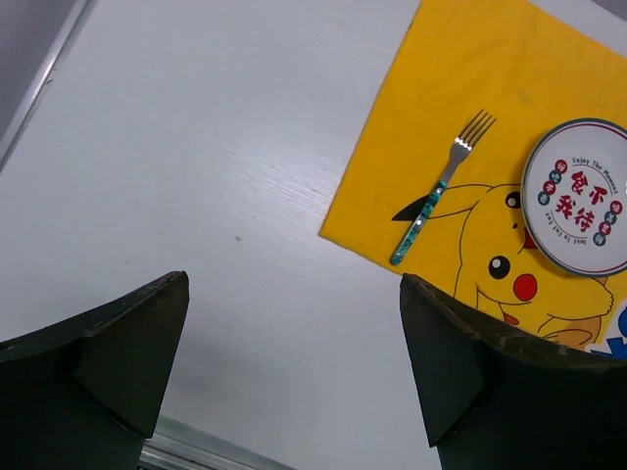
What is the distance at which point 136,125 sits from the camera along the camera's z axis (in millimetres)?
418

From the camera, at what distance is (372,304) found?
0.450 meters

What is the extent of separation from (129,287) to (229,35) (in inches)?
11.92

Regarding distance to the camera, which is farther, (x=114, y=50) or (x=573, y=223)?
(x=573, y=223)

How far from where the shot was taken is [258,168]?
17.15 inches

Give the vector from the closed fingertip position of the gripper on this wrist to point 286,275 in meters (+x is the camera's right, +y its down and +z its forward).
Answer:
(-0.017, 0.025, 0.287)

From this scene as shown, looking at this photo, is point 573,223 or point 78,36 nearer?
point 78,36

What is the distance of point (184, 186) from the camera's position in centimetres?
42.3

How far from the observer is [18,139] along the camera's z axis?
402 mm

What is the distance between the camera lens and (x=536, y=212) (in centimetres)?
47.9

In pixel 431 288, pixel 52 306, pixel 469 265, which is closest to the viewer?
pixel 431 288

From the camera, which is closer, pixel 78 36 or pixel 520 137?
pixel 78 36

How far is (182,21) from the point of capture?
429mm

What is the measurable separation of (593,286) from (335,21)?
467 millimetres

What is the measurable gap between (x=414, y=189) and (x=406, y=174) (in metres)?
0.021

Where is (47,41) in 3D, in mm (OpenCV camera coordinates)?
(-278, -212, 409)

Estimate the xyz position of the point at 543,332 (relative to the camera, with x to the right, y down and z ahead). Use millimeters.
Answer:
(298, 118, 479)

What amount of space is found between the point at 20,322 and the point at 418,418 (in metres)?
0.453

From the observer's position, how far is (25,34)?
0.404 metres

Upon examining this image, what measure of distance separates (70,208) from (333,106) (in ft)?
1.024

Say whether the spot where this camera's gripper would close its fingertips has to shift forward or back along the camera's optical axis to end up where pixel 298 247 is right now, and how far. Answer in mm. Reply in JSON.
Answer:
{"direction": "forward", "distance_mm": 290}

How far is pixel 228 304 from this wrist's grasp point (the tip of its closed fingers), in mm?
294

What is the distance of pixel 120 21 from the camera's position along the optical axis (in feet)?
1.376

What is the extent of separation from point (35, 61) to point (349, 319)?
1.456 ft

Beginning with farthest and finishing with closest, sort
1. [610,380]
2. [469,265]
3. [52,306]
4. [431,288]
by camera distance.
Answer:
[469,265] > [52,306] > [431,288] > [610,380]

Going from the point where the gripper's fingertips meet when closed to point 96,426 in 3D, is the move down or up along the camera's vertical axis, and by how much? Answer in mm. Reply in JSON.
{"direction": "down", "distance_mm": 26}

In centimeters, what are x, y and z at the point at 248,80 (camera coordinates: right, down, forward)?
(-6.6, -18.0, 43.7)
